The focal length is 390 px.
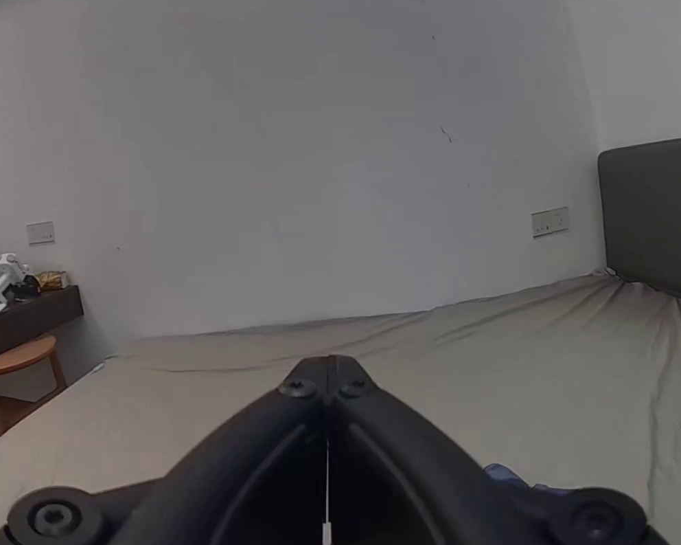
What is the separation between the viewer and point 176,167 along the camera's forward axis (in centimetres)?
138.6

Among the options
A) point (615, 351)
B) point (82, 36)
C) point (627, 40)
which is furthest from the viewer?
point (82, 36)

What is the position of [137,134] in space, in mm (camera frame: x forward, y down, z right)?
(1358, -526, -822)

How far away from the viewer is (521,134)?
135.7cm

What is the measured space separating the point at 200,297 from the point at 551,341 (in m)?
1.243

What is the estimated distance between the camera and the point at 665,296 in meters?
1.031

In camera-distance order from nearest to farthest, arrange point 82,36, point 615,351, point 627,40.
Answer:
point 615,351 → point 627,40 → point 82,36

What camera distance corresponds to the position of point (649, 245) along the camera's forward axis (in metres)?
1.122

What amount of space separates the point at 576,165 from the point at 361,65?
97.2cm

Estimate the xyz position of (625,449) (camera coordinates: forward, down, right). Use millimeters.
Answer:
(534, 339, 491)

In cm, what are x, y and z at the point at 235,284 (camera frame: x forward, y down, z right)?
(147.7, 5.3, -40.4)

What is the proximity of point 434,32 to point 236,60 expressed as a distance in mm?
786

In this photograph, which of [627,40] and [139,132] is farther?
[139,132]

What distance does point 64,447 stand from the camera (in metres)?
0.731

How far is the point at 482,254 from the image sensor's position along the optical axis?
1.451 m

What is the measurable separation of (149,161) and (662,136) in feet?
6.282

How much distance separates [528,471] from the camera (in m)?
0.578

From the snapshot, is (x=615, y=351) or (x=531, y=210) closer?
(x=615, y=351)

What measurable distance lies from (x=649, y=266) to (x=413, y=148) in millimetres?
998

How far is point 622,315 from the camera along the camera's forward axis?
1.026 m

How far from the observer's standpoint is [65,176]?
1.392 meters

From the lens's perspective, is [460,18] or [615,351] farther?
[460,18]

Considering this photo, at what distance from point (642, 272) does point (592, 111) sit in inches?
27.44
